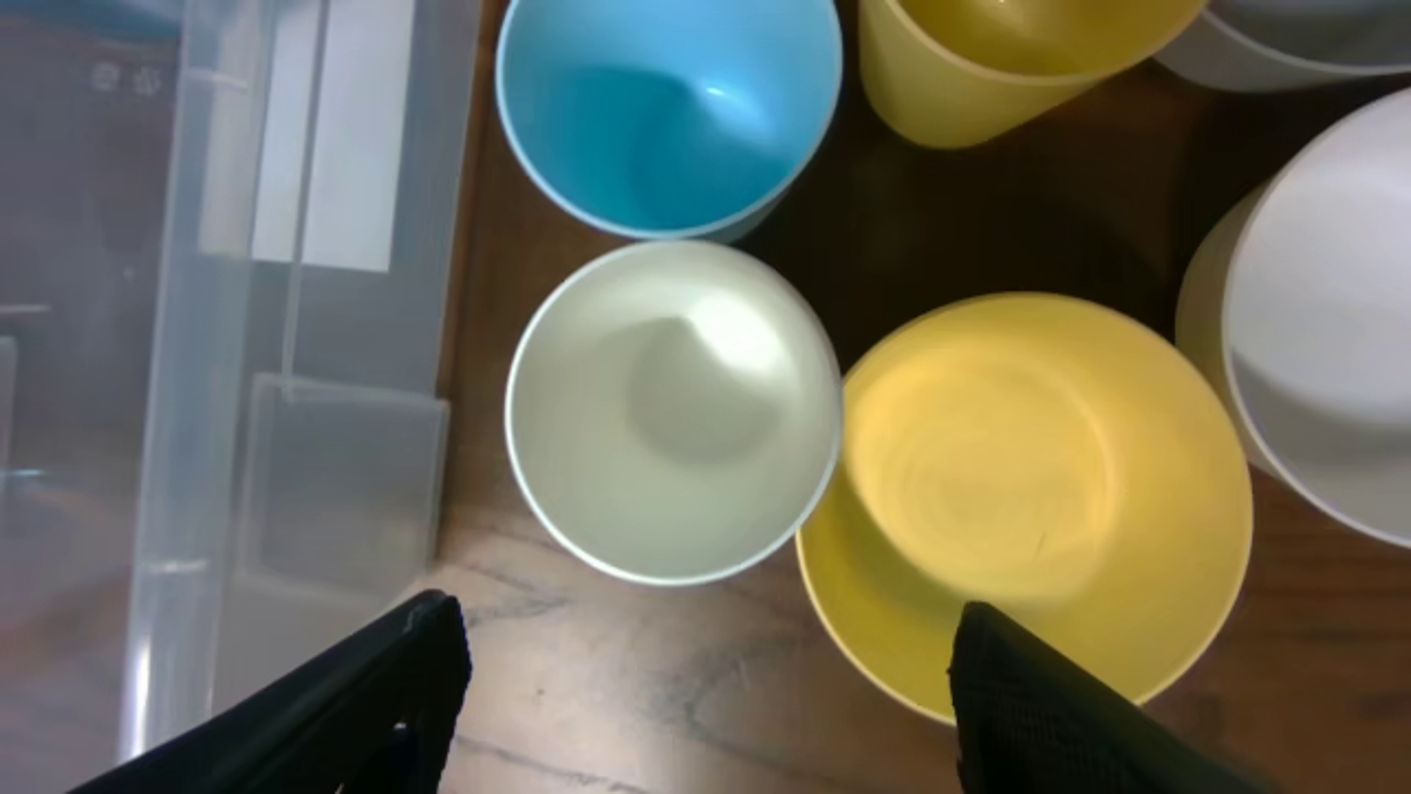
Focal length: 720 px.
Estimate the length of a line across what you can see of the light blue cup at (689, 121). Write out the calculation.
True size ≈ 7.4 cm
Endpoints: (503, 121), (830, 121)
Size in pixels = 830 - 503 = 327 px
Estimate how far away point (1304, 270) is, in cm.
22.2
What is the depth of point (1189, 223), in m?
0.228
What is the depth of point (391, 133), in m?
0.244
